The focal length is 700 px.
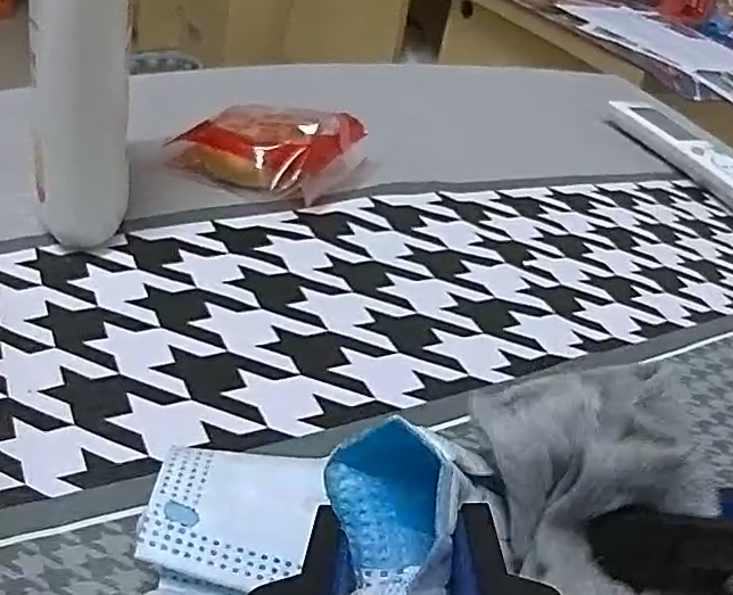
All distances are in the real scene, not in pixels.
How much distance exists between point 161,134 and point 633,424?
0.267 m

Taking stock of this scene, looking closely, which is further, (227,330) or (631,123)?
(631,123)

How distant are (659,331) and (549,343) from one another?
5.7cm

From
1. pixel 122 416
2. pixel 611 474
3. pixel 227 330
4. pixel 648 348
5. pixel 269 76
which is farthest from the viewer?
pixel 269 76

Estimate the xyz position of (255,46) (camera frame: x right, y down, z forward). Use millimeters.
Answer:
(-281, -632, 1668)

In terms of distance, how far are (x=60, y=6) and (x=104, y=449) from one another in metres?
0.137

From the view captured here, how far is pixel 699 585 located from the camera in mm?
132

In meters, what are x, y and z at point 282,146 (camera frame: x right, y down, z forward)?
(-0.036, -0.065, 0.294)

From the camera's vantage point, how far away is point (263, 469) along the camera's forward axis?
15.6cm

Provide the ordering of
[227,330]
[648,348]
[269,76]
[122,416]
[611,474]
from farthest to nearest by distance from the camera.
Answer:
[269,76]
[648,348]
[227,330]
[122,416]
[611,474]

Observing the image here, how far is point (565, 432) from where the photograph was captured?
14.1 cm

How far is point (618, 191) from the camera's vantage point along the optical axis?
37.4 centimetres

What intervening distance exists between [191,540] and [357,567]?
0.198 ft

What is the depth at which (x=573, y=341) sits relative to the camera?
258mm

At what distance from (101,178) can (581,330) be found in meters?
0.188

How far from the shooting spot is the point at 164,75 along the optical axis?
390mm

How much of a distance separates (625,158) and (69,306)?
0.342m

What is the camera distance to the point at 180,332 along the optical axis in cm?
22.5

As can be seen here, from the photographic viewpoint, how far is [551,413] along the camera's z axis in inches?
5.63

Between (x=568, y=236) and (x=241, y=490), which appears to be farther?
(x=568, y=236)

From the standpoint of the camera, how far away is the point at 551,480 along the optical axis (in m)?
0.139

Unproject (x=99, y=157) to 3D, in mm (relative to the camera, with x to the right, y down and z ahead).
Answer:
(-94, -50, 232)
